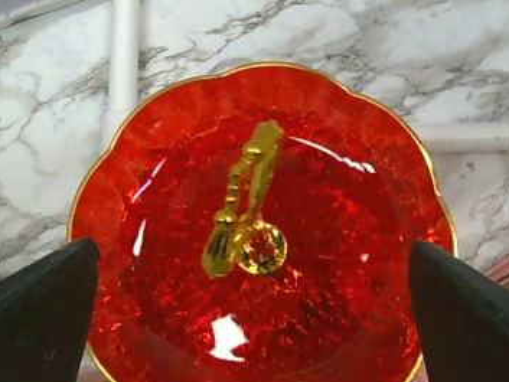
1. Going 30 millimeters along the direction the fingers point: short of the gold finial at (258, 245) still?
yes
